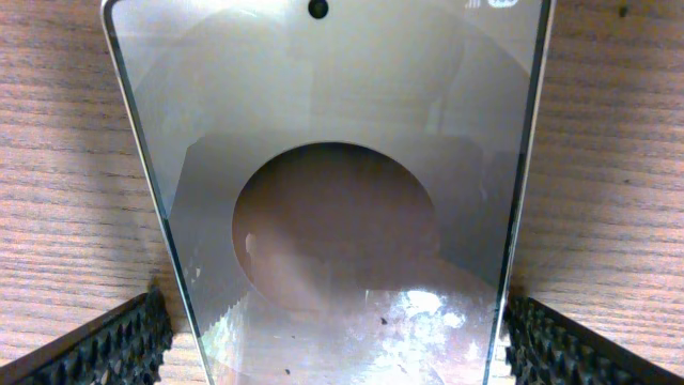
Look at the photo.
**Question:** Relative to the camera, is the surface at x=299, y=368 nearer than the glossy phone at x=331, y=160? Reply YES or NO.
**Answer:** NO.

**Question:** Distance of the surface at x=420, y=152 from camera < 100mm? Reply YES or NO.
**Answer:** YES.

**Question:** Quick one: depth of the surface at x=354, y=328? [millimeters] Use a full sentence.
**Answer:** Measured from the camera, the surface at x=354, y=328 is 90mm away.

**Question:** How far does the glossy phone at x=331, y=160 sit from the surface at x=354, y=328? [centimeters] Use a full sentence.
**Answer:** A straight line from the surface at x=354, y=328 to the glossy phone at x=331, y=160 would be 4.6cm long.

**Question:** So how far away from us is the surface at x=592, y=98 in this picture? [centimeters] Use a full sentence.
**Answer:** In this image, the depth of the surface at x=592, y=98 is roughly 7.3cm.

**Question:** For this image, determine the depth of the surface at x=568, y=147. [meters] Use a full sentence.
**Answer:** In camera coordinates, the surface at x=568, y=147 has a depth of 0.077m.

